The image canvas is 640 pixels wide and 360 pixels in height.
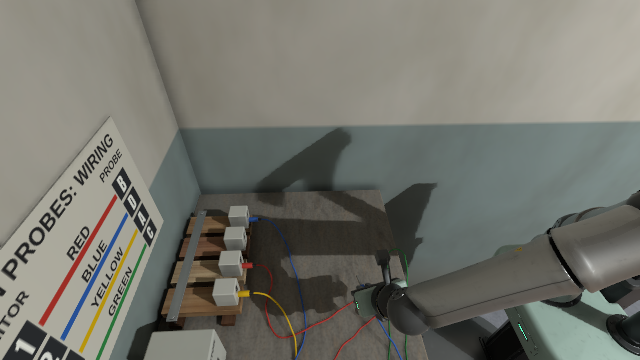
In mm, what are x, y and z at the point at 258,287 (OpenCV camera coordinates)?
(-161, 281, 805)

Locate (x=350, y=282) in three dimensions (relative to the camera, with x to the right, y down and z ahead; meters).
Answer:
(0.081, 0.273, 0.821)

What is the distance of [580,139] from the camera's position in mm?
1011

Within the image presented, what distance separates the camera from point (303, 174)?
3.415 ft

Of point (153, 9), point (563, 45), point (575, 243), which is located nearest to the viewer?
point (575, 243)

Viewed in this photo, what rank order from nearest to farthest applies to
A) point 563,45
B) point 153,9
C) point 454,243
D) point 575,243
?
point 575,243
point 153,9
point 563,45
point 454,243

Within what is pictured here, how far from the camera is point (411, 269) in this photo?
1.510m

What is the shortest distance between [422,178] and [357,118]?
358 mm

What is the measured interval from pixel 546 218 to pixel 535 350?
0.787 m

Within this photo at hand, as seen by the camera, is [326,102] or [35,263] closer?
[35,263]

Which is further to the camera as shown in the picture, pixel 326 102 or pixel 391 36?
pixel 326 102

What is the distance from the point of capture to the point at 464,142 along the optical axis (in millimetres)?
989

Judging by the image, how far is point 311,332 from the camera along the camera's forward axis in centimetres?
72.5

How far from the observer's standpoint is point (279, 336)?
713 mm

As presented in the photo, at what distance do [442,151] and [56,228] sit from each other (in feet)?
3.204

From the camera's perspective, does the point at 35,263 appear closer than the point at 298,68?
Yes

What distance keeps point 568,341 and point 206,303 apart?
2.696 feet

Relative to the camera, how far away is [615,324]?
0.703m

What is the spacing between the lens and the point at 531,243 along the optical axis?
408 mm

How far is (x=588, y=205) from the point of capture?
49.27 inches

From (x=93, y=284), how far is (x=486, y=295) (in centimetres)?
60.7

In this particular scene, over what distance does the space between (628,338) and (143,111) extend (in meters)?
1.178

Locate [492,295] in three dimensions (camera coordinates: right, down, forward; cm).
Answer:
(23.4, 15.7, 41.9)
